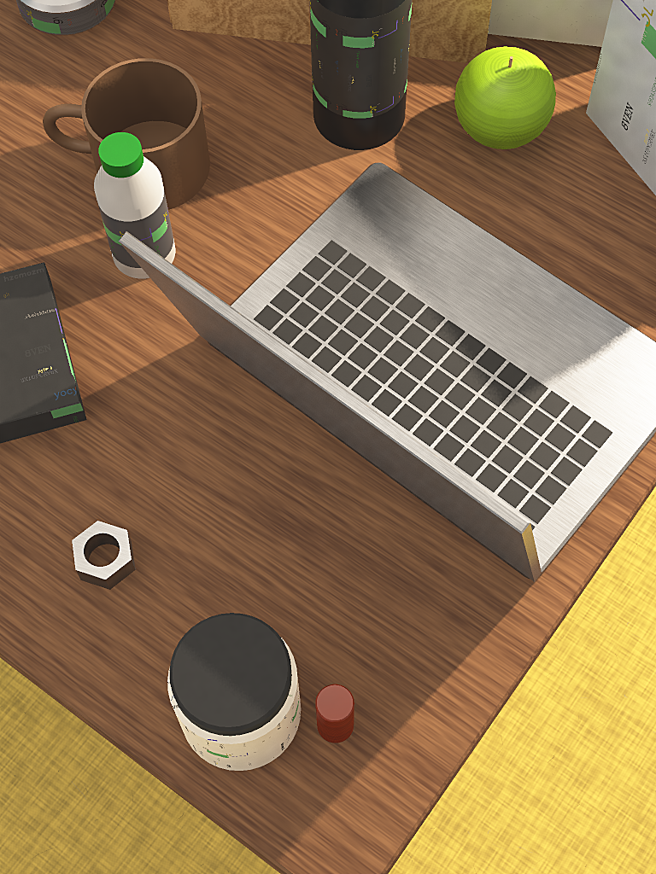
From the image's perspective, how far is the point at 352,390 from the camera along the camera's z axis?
100.6cm

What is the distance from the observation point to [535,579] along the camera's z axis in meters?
0.94

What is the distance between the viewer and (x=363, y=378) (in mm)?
1009

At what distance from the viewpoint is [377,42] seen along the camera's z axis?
1.01 m

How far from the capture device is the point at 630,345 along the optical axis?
1020 mm

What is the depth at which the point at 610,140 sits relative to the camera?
1116 mm

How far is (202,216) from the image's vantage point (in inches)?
42.93

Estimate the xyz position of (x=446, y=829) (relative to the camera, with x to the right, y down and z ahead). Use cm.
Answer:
(13.3, 44.0, 153.7)

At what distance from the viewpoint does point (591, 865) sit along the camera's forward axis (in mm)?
1518

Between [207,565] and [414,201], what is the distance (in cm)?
33.7

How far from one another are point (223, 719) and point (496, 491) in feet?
0.89

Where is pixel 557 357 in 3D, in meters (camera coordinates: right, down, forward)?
(0.170, -0.059, 1.016)

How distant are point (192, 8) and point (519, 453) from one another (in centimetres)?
47.9

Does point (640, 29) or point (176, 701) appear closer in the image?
point (176, 701)

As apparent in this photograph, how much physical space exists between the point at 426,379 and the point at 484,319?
6.8cm

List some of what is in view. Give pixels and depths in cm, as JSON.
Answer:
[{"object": "nut", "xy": [96, 539], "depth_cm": 95.6}, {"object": "mug", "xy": [147, 114], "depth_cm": 112.0}]

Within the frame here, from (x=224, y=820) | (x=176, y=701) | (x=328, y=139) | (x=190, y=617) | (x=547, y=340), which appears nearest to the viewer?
(x=176, y=701)

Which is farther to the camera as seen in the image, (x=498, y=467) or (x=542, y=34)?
(x=542, y=34)
